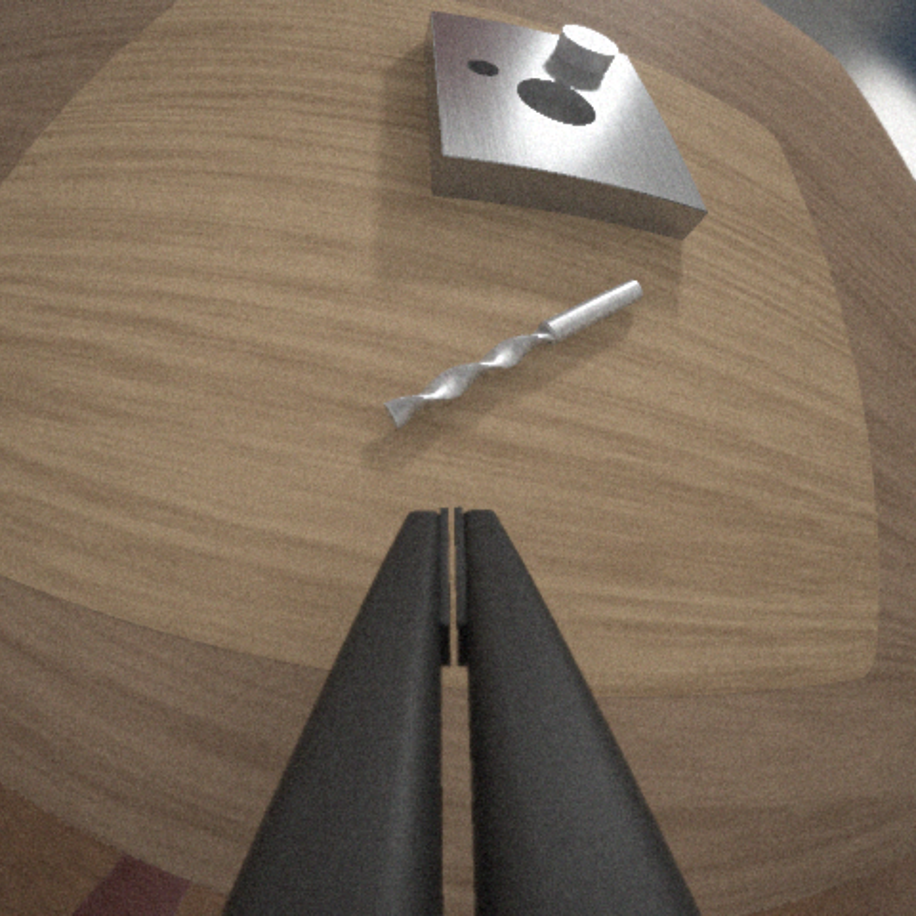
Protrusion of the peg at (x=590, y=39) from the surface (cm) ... 1.2
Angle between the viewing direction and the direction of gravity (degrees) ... 20
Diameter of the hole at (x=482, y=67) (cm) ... 1.4
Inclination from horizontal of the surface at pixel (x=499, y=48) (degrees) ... 0
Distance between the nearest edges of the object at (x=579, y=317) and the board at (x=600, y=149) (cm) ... 3.2
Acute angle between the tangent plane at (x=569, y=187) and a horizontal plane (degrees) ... 89
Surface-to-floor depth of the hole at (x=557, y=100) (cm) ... 1.0
